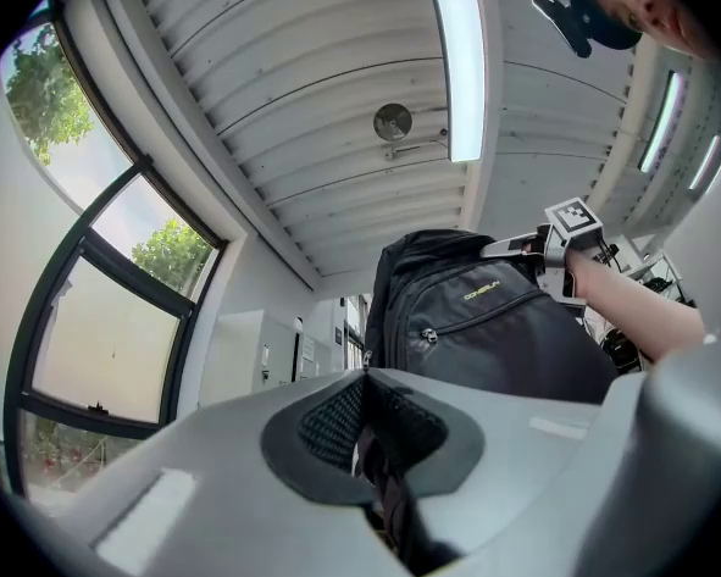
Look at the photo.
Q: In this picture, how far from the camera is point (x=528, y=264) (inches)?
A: 8.8 in.
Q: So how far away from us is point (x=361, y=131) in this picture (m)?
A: 1.028 m.
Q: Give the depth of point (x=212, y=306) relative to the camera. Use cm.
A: 108.2 cm.
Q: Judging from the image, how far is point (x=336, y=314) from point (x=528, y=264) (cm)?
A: 312.3 cm.
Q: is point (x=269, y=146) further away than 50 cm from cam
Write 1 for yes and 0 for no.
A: 1
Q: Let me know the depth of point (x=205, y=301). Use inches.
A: 44.7 in.
